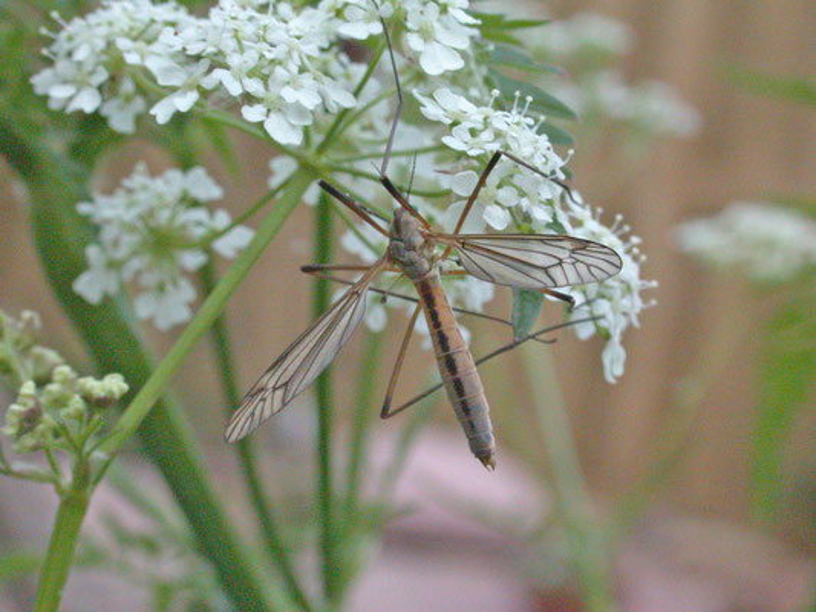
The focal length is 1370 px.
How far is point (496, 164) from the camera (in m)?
0.107
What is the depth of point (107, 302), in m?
0.116
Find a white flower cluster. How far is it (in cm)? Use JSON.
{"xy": [539, 208], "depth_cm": 10.5}
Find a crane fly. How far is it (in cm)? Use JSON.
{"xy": [434, 302], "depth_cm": 11.6}
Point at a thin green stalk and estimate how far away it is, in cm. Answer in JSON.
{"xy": [325, 409], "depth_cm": 12.8}
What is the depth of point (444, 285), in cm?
12.0
